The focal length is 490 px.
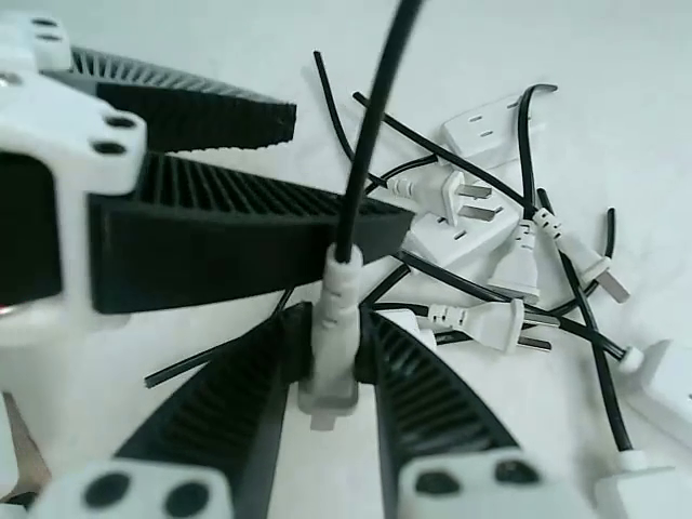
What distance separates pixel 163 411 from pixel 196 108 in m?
0.079

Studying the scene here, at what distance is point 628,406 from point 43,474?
23.6 cm

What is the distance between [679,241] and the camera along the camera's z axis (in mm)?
237

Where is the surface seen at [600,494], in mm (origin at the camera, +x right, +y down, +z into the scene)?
(95, 88, 178)

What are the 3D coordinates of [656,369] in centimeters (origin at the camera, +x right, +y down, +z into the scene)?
(12.0, 4.4, 18.7)

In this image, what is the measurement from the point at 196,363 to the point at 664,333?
203mm

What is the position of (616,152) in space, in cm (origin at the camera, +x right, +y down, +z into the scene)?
(15.1, -5.4, 26.9)

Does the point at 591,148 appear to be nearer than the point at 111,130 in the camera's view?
No

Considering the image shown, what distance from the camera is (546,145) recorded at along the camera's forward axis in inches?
10.88

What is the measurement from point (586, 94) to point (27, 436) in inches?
13.31

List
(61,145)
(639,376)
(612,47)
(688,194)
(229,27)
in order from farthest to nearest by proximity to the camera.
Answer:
(229,27) > (612,47) > (688,194) > (639,376) > (61,145)

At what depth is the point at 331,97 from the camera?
0.991ft

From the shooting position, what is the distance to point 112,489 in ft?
0.233

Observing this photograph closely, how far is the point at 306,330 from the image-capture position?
0.399ft

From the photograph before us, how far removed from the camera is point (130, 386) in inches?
8.60

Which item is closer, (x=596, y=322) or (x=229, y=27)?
(x=596, y=322)

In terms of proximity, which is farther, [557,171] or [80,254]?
[557,171]

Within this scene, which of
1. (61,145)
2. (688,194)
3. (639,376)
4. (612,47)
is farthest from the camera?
(612,47)

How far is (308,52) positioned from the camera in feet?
1.111

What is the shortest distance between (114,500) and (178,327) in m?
0.169

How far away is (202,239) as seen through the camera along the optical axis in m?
0.084

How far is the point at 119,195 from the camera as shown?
0.261 feet

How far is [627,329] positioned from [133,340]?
0.730 feet
